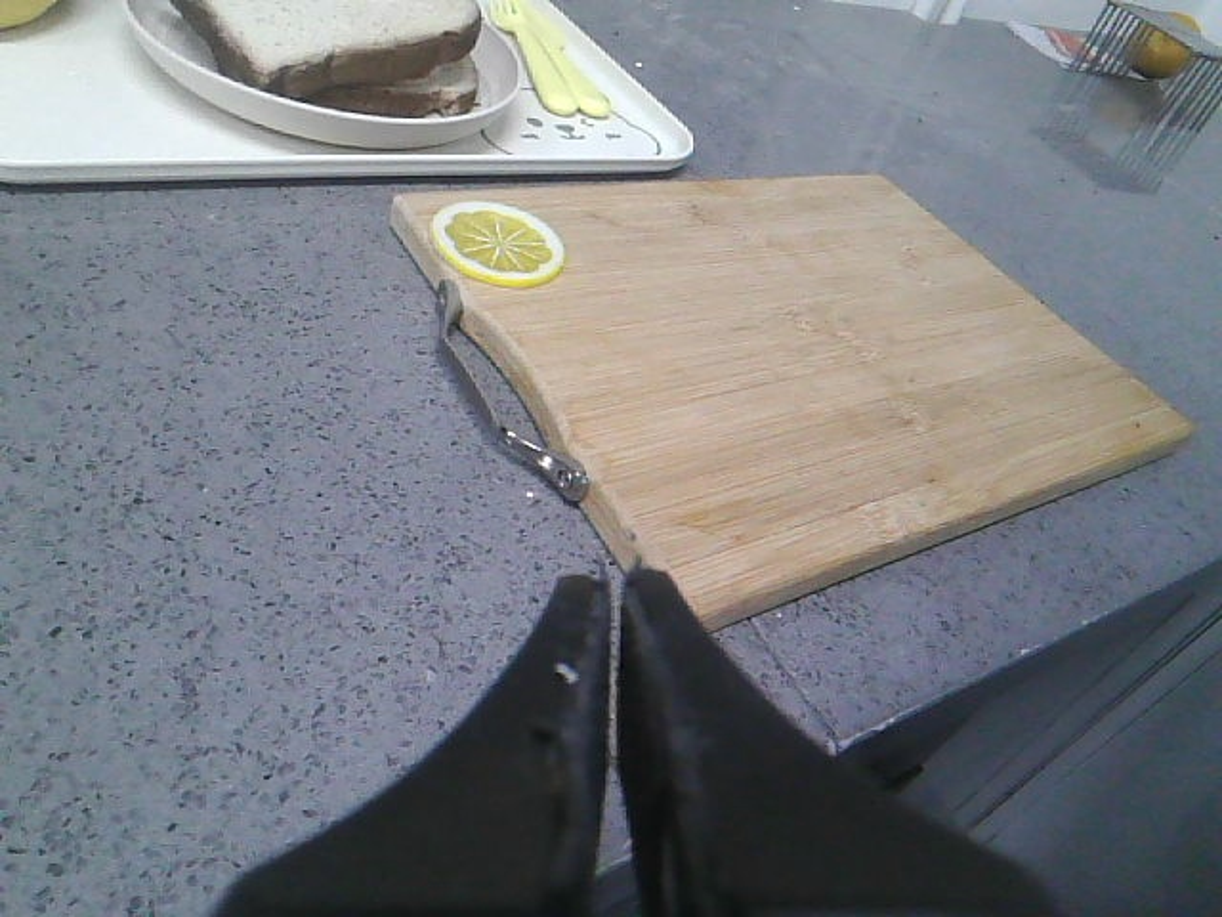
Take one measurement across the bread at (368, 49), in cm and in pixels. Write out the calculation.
Real size: about 12.2 cm
Opposite edges: (212, 49), (470, 49)
Size in the image = 470 - 212 = 258 px
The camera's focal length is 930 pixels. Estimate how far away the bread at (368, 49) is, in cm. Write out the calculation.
Distance from the camera = focal length * real size / size in the image = 930 * 12.2 / 258 = 44.0 cm
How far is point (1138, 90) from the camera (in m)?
1.044
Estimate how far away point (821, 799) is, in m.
0.068
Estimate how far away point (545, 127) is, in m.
0.541
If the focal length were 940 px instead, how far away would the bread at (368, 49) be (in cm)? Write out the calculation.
Distance from the camera = focal length * real size / size in the image = 940 * 12.2 / 258 = 44.4 cm
